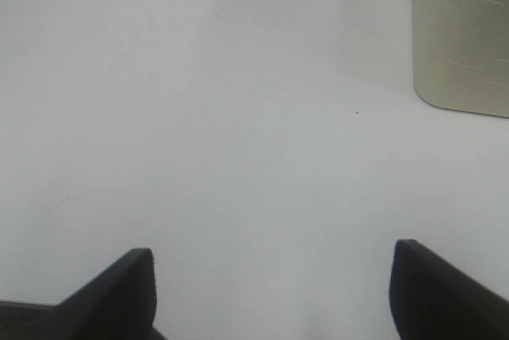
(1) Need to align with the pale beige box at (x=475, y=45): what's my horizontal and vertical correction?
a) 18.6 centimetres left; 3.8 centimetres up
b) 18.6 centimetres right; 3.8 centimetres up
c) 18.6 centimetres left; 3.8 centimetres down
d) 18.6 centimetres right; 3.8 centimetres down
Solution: b
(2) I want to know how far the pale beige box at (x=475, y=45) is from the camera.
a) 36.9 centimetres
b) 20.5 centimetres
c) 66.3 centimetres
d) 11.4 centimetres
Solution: a
